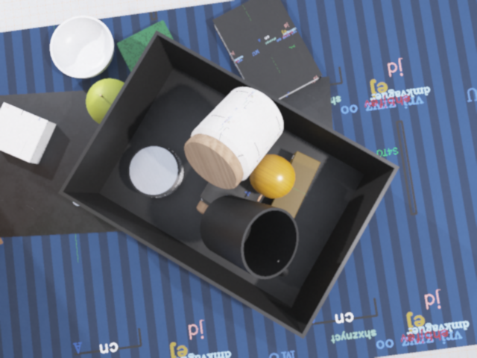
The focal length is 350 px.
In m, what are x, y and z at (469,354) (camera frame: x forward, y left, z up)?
(1.342, -0.897, -0.680)

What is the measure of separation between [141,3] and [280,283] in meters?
1.343

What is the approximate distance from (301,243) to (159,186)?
25.1cm

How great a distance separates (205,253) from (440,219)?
395 mm

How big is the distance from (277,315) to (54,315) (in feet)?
1.238

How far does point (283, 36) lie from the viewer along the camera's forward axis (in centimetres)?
57.7

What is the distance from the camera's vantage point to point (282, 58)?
575 millimetres

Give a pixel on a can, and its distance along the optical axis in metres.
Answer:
(155, 171), 0.551 metres

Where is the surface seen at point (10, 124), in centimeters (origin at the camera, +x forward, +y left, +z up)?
(57.0, 37.6, 8.9)

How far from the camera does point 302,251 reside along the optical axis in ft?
1.883

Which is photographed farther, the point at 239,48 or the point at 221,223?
the point at 239,48

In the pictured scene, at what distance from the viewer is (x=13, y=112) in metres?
0.571

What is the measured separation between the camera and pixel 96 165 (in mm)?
520

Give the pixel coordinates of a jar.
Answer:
(234, 137)

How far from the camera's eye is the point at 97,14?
4.743ft

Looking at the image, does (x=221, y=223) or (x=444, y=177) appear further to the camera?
(x=444, y=177)

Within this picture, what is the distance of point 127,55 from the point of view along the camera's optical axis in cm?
57.6

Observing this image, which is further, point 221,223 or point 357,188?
point 357,188

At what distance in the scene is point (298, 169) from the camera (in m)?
0.544
